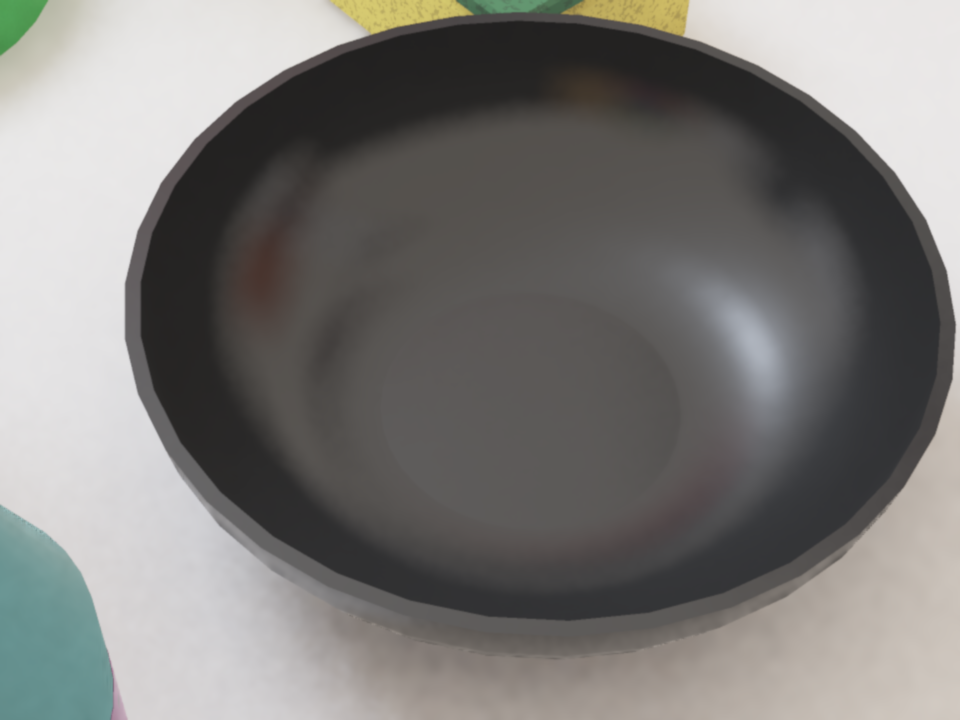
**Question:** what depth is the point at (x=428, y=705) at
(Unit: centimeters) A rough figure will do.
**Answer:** 33

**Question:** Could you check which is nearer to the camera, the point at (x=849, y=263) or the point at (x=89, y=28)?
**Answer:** point at (x=849, y=263)

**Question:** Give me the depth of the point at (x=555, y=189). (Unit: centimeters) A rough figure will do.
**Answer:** 40

